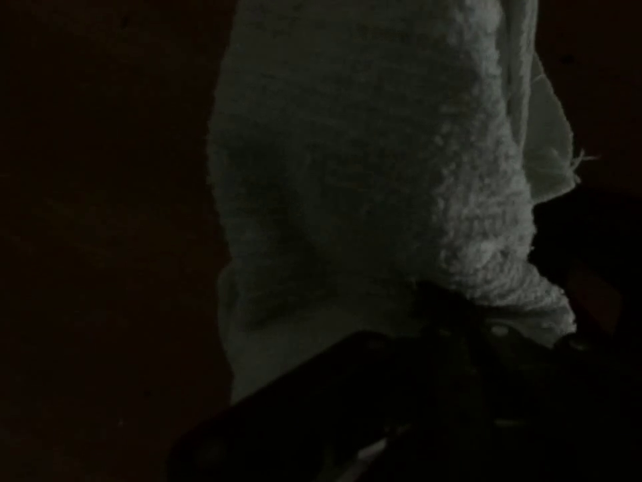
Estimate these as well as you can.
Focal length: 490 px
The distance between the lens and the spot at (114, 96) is 313 millimeters.
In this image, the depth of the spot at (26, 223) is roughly 346 millimeters.
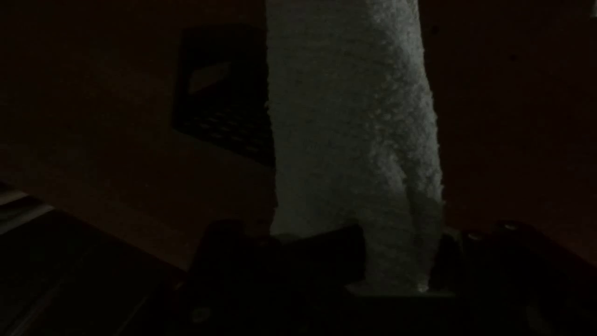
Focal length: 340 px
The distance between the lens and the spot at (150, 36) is 389 millimeters.
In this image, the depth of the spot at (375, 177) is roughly 126 millimeters.
